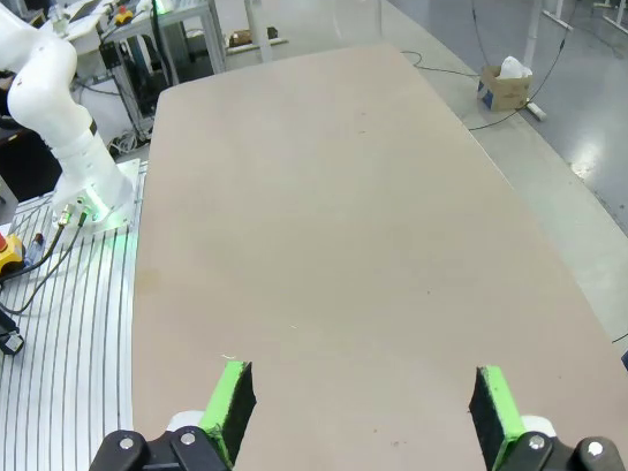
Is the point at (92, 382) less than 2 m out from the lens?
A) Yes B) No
A
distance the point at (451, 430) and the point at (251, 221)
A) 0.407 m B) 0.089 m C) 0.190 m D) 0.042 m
A
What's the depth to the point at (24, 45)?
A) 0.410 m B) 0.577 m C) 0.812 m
B
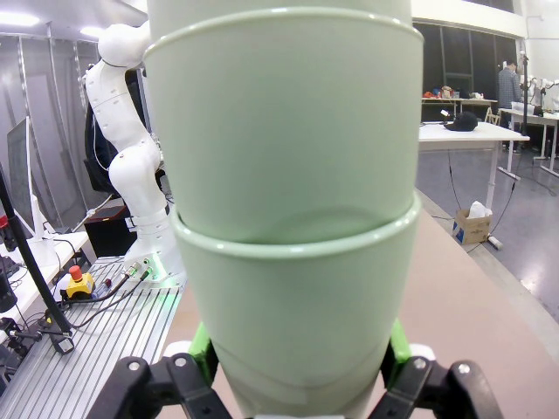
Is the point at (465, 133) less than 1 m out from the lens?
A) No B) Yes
A
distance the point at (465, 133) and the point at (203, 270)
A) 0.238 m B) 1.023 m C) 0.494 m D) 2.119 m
D
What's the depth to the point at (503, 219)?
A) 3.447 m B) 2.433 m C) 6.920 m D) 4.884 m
B
